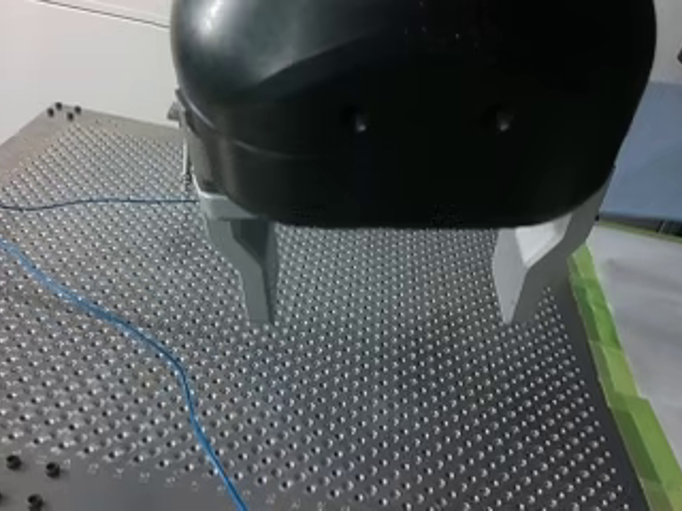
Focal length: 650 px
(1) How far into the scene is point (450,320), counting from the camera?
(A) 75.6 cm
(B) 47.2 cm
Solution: (A)
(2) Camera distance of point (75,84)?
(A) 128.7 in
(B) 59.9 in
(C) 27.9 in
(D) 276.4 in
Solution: (B)
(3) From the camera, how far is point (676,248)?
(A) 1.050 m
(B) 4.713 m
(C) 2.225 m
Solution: (A)
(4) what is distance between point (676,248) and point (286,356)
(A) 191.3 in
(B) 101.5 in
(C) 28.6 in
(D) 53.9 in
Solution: (C)
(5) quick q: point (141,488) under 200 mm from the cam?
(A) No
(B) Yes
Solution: (A)
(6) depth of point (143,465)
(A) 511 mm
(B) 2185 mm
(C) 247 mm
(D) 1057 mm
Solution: (A)
